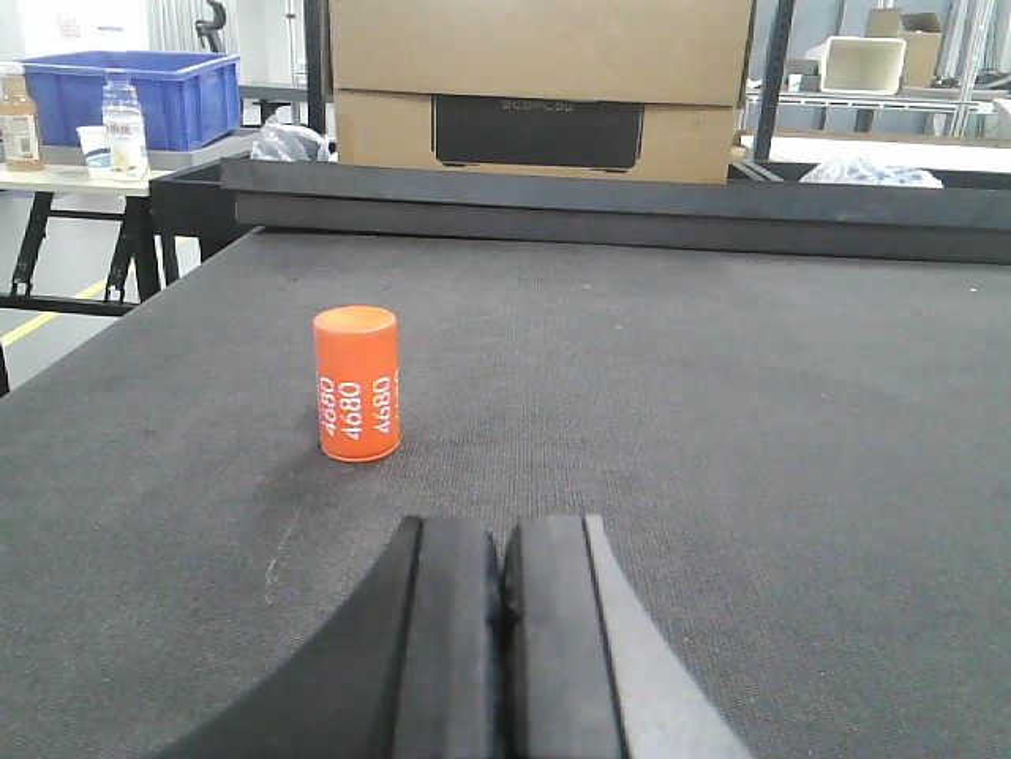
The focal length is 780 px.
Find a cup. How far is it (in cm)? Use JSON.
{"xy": [95, 146], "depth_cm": 141.0}
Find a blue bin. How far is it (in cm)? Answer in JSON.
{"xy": [136, 94], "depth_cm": 136.5}
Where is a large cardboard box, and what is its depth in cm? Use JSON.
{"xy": [539, 87], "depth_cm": 88.4}
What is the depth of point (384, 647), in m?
0.08
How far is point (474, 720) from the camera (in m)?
0.07
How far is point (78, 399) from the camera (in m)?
0.52
